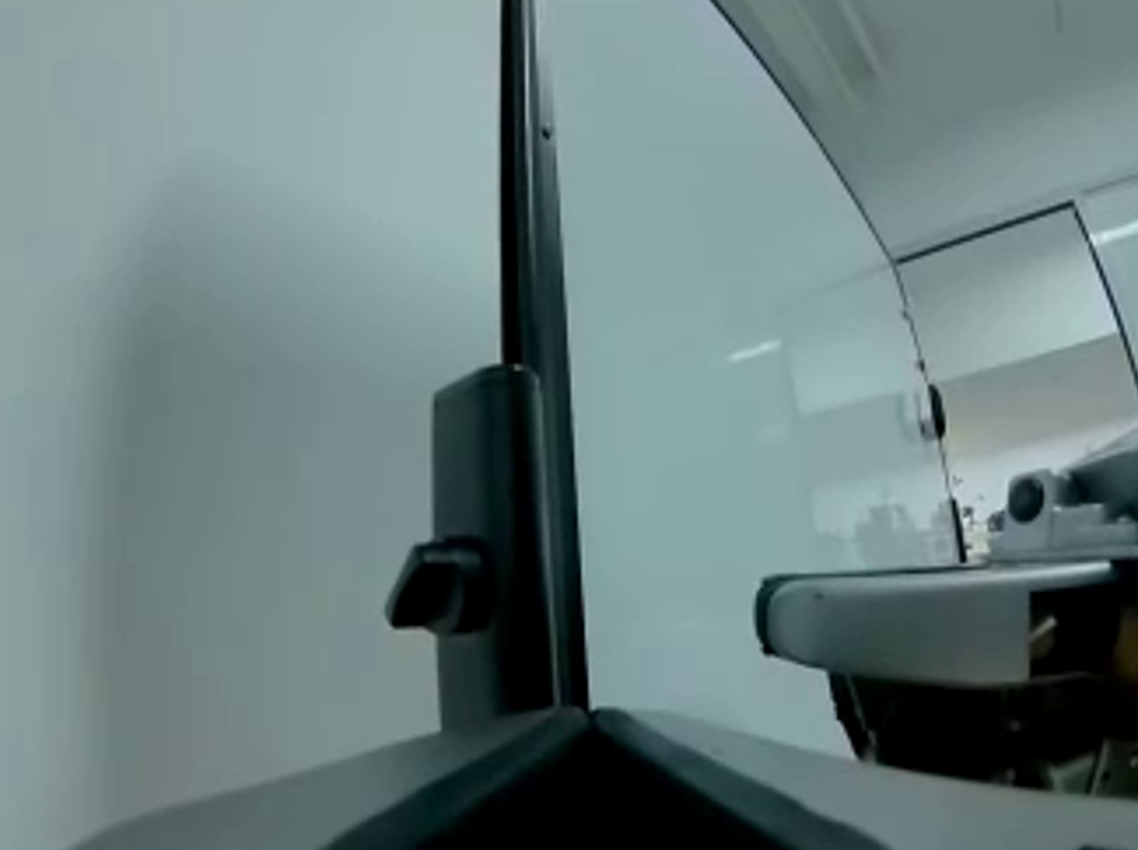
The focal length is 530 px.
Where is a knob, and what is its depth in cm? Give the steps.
Position in the image: (449, 589)
Endpoints: (393, 585), (491, 585)
Apparent size = 491 - 393 = 98 px
Real size ≈ 2.4 cm
Depth = focal length × real size / apparent size = 530 × 2.4 / 98 = 13.0 cm
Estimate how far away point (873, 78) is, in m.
1.96
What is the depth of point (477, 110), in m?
0.65
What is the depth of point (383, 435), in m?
0.46
